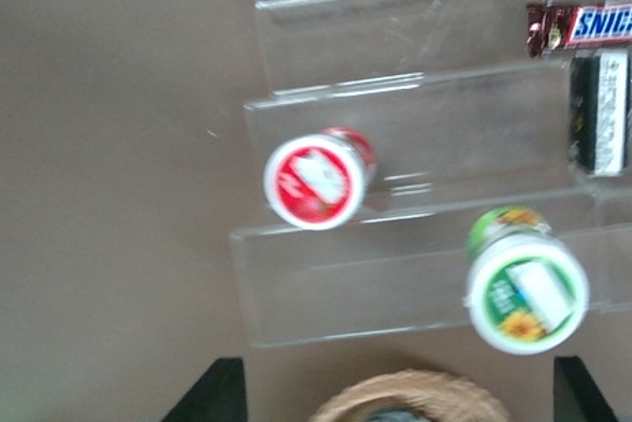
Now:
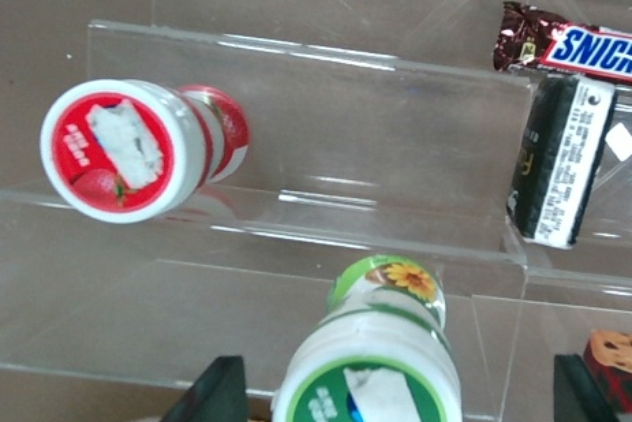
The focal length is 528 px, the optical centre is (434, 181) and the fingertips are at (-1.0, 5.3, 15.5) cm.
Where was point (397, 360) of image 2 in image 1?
[539, 255]
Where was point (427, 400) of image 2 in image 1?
[562, 275]
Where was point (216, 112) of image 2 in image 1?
[351, 143]
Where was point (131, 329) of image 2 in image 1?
[339, 303]
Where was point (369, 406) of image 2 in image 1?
[529, 284]
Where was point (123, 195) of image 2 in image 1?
[326, 210]
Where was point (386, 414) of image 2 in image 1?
[541, 287]
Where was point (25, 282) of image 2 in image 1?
[266, 288]
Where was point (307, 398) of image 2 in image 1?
[490, 290]
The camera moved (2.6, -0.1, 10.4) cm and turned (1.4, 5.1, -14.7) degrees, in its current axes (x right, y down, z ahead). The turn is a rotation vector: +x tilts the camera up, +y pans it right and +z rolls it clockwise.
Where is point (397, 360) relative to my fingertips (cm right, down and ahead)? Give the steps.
Match in image 1: (539, 255)
Lens distortion: small
With the camera's turn undone = (539, 255) rotated by (-1.4, -5.1, 14.7) degrees = (468, 285)
Shift in y = 285 - 360 = -75 px
Pixels from centre = 285 - 181 = 104 px
Depth = (focal length * move down - pixels from centre * move ahead) / shift = (528 * (-0.1) - 104 * 10.4) / (-75) = (-52.8 - 1081.6) / (-75) = -1134.4 / (-75) = 15.1 cm
Right of the camera = (x - centre x) * depth / focal length = (397 - 434) * 15.1 / 528 = -1.1 cm
Down from the camera = (y - centre y) * depth / focal length = (360 - 181) * 15.1 / 528 = 5.1 cm
From the fingertips = (right, down, depth) - fingertips = (-1.1, 5.1, 15.1) - (-1.0, 5.3, 15.5) = (-0.1, -0.2, -0.4) cm
Would closing now pinch that exact spot? yes
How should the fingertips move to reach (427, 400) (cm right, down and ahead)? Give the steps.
Match in image 1: (562, 275)
Lens distortion: small
With the camera's turn undone = (562, 275) rotated by (-1.4, -5.1, 14.7) degrees = (485, 310)
Shift in y = 310 - 400 = -90 px
Pixels from centre = 310 - 181 = 129 px
Depth = (focal length * move down - pixels from centre * move ahead) / shift = (528 * (-0.1) - 129 * 10.4) / (-90) = (-52.8 - 1341.6) / (-90) = -1394.4 / (-90) = 15.5 cm
Right of the camera = (x - centre x) * depth / focal length = (427 - 434) * 15.5 / 528 = -0.2 cm
Down from the camera = (y - centre y) * depth / focal length = (400 - 181) * 15.5 / 528 = 6.4 cm
From the fingertips = (right, down, depth) - fingertips = (-0.2, 6.4, 15.5) - (-1.0, 5.3, 15.5) = (0.8, 1.1, 0.0) cm
Would closing now pinch that exact spot? maybe
